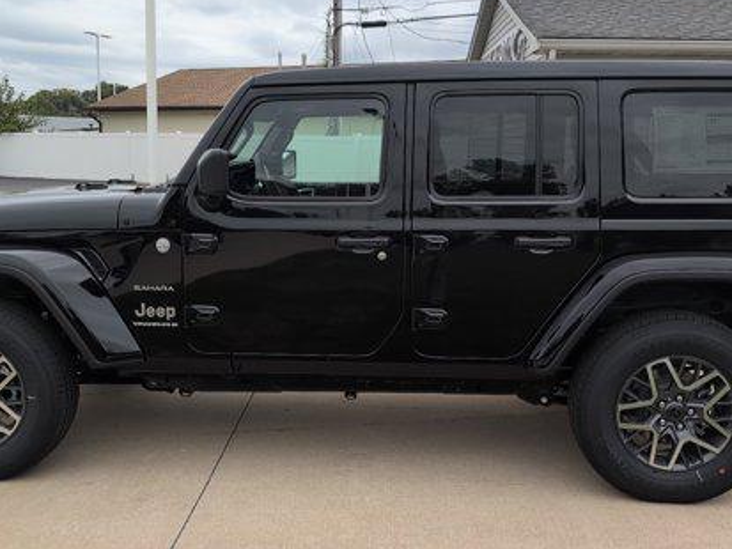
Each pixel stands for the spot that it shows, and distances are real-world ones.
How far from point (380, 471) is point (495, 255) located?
4.13 feet

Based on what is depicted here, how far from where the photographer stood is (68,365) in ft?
12.6

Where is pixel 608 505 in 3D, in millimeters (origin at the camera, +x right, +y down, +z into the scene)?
(1102, 1049, 3659)

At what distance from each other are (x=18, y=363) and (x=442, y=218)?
6.76 ft

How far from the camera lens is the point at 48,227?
3791 mm

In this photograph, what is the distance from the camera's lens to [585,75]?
3.62 meters

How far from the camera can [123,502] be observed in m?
3.66

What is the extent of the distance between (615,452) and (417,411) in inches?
63.0

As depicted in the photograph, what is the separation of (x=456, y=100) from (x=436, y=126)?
0.49 feet

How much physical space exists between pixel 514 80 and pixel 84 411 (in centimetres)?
326

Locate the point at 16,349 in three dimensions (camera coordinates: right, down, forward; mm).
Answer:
(-1607, 346, 3708)

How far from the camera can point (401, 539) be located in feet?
10.9

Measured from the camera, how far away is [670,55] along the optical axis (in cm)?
883

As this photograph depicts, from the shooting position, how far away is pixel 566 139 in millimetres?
3621

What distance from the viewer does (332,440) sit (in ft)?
14.7

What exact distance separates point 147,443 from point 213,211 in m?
1.47

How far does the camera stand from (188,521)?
3.47 meters

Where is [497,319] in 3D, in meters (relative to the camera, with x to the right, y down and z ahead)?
(0.60, 0.21, 3.68)
